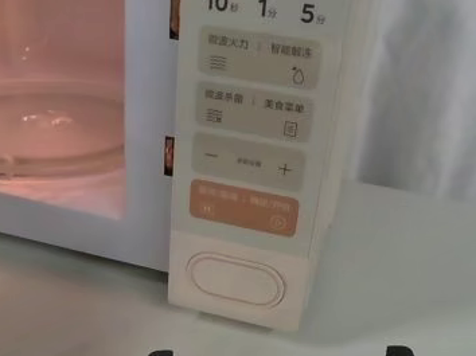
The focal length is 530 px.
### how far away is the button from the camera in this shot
303 mm

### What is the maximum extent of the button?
58 mm

